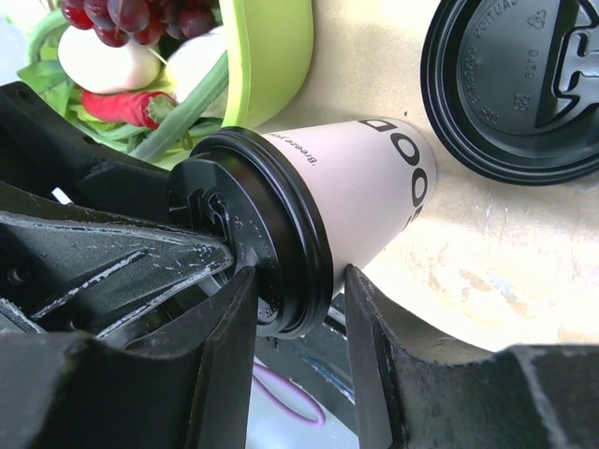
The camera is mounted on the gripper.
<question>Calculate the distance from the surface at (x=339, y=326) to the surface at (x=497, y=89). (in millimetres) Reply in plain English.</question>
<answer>Straight line: 225 millimetres.</answer>
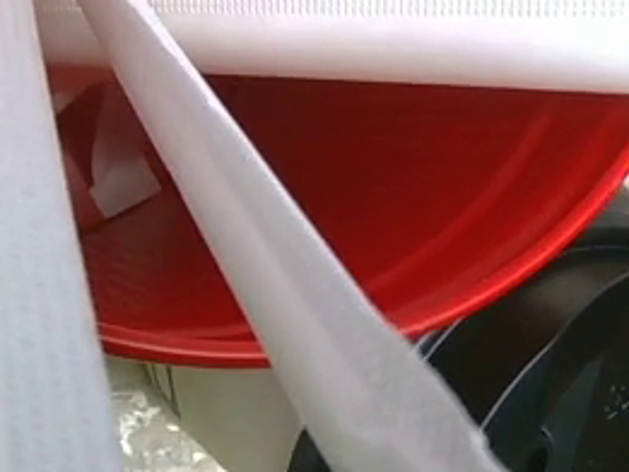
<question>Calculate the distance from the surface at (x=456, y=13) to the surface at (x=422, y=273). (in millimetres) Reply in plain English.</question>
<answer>Straight line: 33 millimetres.</answer>
